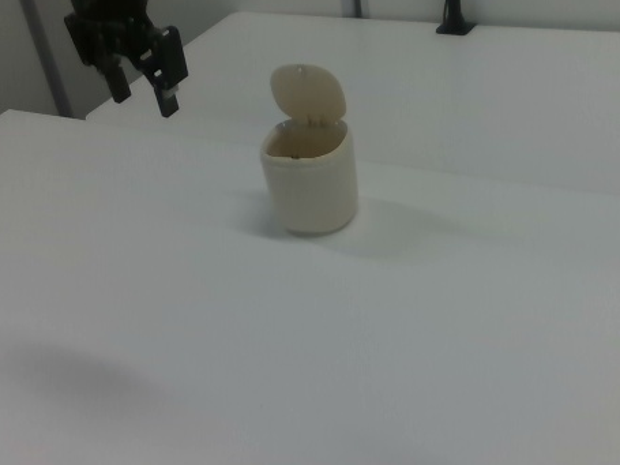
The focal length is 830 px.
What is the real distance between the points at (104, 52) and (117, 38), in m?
0.041
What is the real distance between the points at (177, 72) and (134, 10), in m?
0.076
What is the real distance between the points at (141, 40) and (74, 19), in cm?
9.6
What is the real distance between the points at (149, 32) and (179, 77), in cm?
5.5
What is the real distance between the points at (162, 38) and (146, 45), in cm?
4.3
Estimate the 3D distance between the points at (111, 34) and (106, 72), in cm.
6.7
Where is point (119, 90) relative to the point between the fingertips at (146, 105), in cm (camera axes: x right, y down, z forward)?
-3.2, -1.8, 0.7
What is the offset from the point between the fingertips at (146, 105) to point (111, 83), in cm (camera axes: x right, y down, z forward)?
-3.8, -2.3, -0.5
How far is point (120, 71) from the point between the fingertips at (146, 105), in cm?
4.8
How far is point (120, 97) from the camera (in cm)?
92.8
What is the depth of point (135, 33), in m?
0.828
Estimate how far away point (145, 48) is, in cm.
85.2
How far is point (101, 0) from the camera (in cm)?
79.5
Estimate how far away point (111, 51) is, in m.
0.870
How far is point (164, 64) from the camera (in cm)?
83.1
